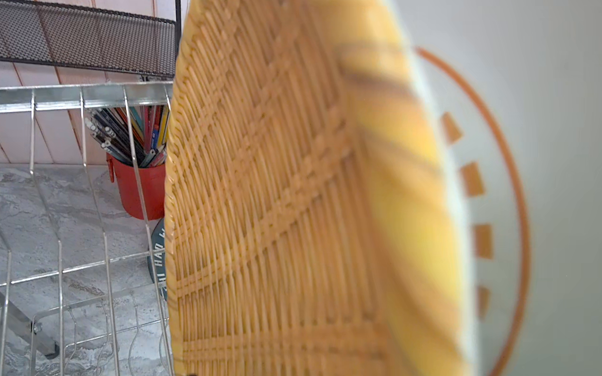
Let me know the depth of the dish rack at (9, 99). Measure in inches. Leave out the unit.

6.0

Point (88, 185) and point (15, 368): which one is nearer to the camera?

point (15, 368)

Does the camera see point (31, 99) from a shorter distance than point (61, 184)? Reply YES or NO.

YES.

Report the depth value at point (13, 46). Measure in inches. Leave out the unit.

15.1

